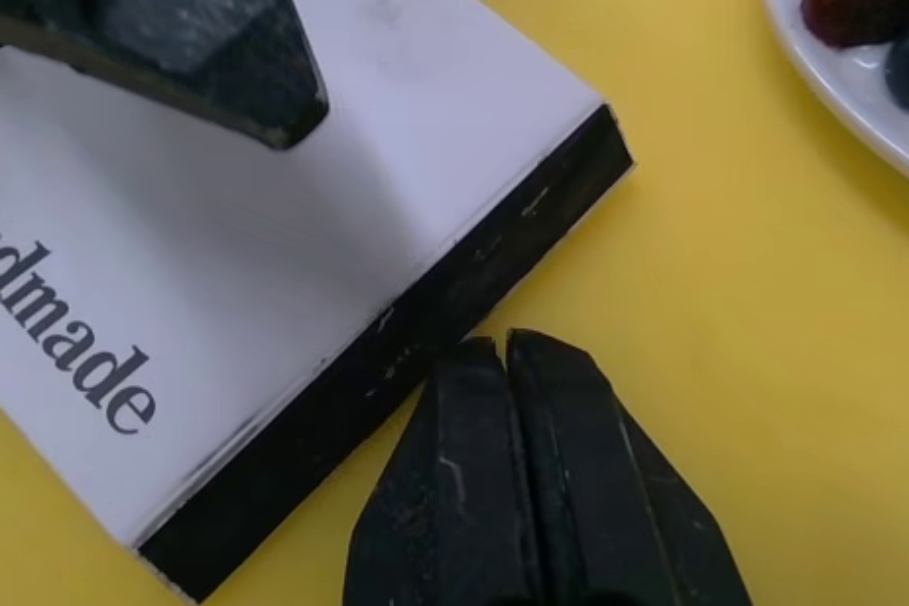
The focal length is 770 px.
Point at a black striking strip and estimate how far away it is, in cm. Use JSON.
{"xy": [205, 542], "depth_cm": 8.4}
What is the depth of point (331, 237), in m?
0.10
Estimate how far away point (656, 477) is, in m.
0.07
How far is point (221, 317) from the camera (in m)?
0.09
